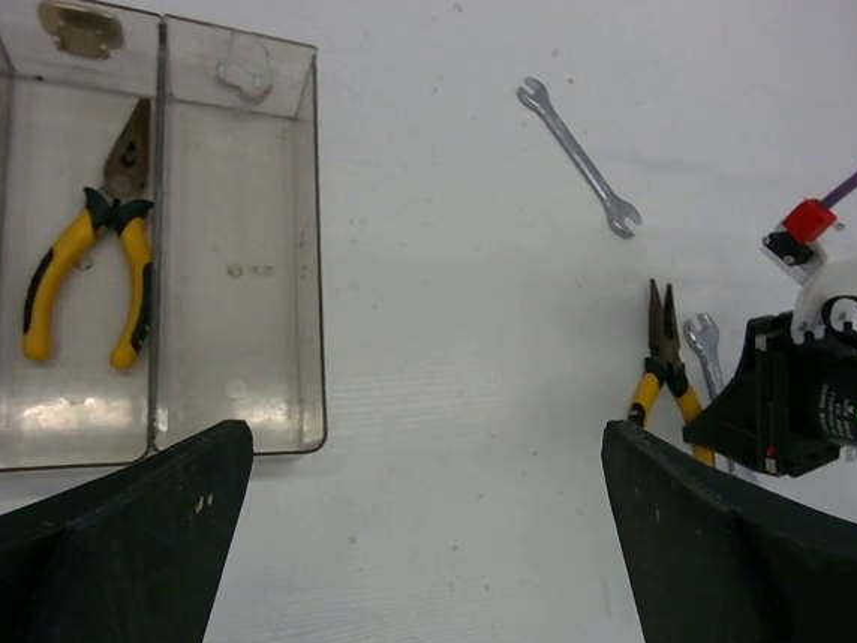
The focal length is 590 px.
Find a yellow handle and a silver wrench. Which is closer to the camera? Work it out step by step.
Yellow handle: at (135, 243), depth: about 30.7 cm
Silver wrench: at (535, 98), depth: about 45.8 cm
Compare the depths: 30.7 < 45.8
Answer: yellow handle
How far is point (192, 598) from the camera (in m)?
0.116
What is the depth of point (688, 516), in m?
0.098
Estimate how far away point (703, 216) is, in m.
0.505
